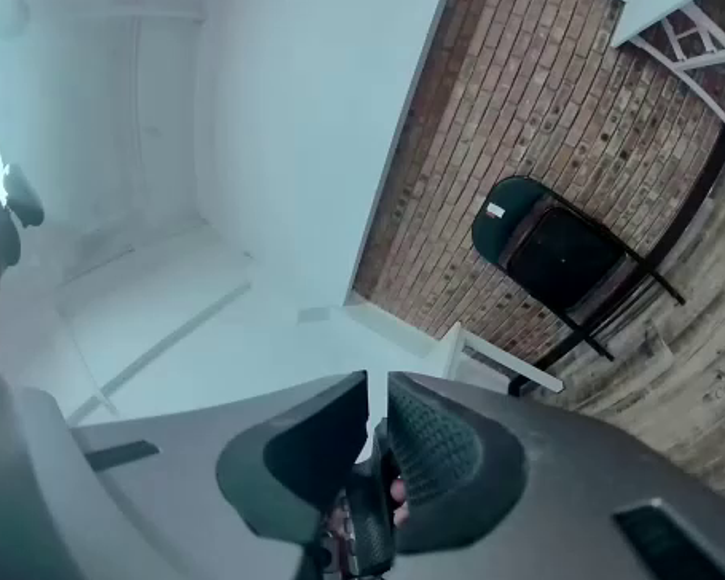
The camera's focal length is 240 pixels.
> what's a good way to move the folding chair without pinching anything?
hold it by the outer frame and keep fingers or jaws clear of the folding joints.
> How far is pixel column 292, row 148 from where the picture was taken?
~115.9 centimeters
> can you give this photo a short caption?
a gripper's view of a room with a dark folding chair by a brick wall.
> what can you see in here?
a dark folding chair, a brick wall, a wood-look floor, pale walls, some white furniture parts and the gripper's dark fingers.
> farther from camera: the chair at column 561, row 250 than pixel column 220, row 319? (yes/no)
no
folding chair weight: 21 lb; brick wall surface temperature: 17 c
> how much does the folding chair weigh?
the folding chair weighs 21 lb.
